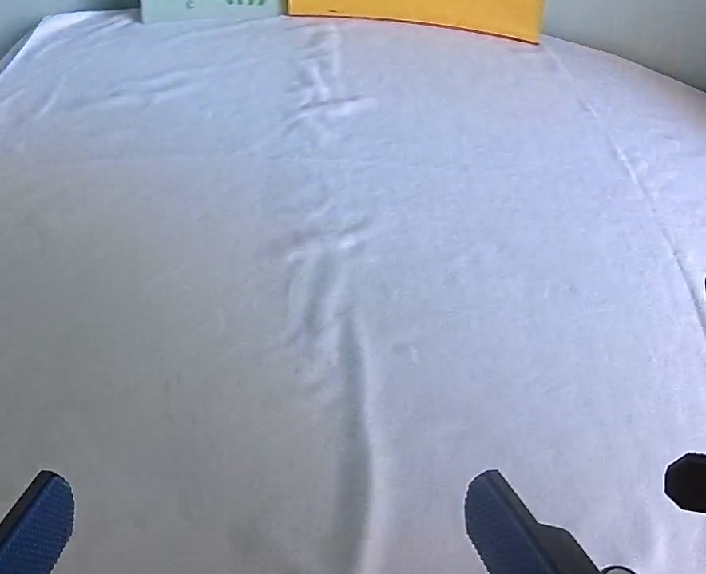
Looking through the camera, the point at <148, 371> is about 0.246 m away.
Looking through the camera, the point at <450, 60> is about 0.499 m away.
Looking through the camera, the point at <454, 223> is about 0.340 m away.
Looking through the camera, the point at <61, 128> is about 0.372 m away.
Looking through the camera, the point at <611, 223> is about 0.370 m away.
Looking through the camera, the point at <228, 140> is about 0.369 m away.
